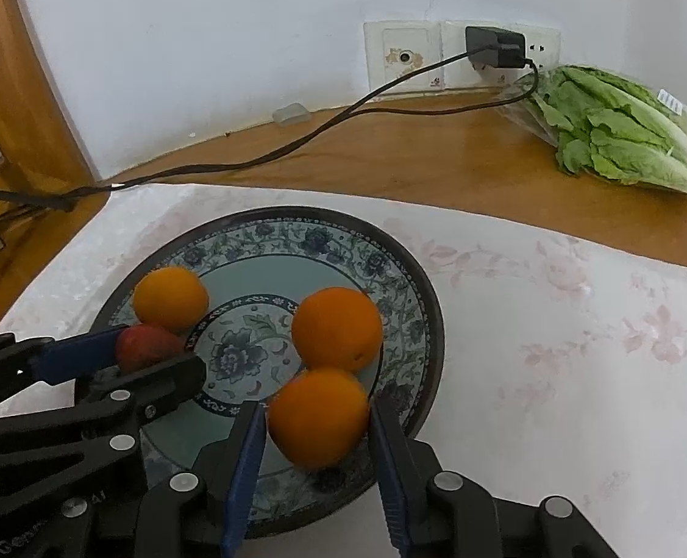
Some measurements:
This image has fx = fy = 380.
Q1. Which sits in front relative to the camera, the spot at (275,546) or the spot at (189,63)?
A1. Looks like the spot at (275,546).

Q2. how far is it the spot at (343,393) to the spot at (300,318)
Round it.
A2. I get 0.04 m.

Q3. Depth estimate for the spot at (210,189), please. Round it.
A3. Roughly 0.29 m.

Q4. How do the spot at (300,318) and the spot at (390,94) compare, which is closer to the camera?
A4. That would be the spot at (300,318).

